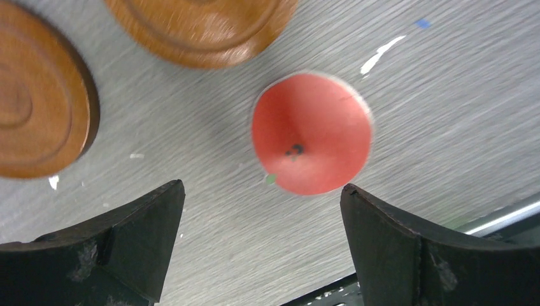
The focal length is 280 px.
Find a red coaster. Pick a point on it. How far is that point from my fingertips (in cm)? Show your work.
Where the fingertips would meet: pixel (261, 189), depth ≈ 14.9 cm
Red coaster: pixel (312, 119), depth ≈ 17.8 cm
Ahead = object depth - fingertip depth = 17.8 - 14.9 = 2.9 cm
Right of the fingertips ≈ 3.2 cm
Down from the fingertips ≈ -4.2 cm
Distance = √(ahead² + right² + down²) = √(2.9² + 3.2² + (-4.2)²) = 6.0 cm
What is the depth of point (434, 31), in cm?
15.9
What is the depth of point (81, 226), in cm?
8.8
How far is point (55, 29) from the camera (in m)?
0.152
